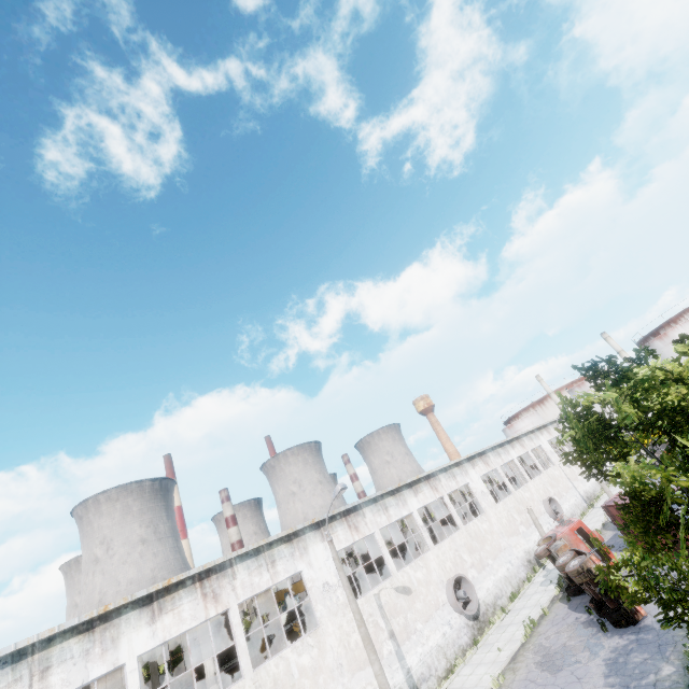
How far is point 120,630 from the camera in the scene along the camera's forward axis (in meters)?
13.6

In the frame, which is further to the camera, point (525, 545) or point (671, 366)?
point (525, 545)

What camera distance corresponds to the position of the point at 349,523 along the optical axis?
2180cm

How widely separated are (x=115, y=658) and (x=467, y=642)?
63.0 ft

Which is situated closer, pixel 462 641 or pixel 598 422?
pixel 598 422

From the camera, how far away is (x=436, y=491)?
27.8 metres

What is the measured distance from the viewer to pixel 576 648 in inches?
623

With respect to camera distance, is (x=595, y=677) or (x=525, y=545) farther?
(x=525, y=545)

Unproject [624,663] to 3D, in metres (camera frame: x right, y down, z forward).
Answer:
(10.91, 12.42, 13.41)

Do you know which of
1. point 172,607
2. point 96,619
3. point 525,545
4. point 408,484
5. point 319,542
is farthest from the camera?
point 525,545

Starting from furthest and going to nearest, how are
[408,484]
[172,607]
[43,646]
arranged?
[408,484] > [172,607] > [43,646]

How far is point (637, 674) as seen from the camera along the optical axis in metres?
12.6

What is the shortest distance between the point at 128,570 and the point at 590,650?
9661cm

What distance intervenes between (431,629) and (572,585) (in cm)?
917

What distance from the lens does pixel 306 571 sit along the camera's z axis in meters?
18.7

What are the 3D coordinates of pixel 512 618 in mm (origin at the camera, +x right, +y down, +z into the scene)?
(10798, 17559, 22078)

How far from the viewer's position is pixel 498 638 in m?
20.4

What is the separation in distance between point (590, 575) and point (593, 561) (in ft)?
2.13

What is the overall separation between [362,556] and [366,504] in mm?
22181

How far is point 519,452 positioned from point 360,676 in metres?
29.0

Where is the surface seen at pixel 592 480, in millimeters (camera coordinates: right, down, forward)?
(31739, 17418, 44062)

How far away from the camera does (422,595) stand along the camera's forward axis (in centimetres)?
2141

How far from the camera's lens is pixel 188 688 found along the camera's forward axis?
2591 centimetres
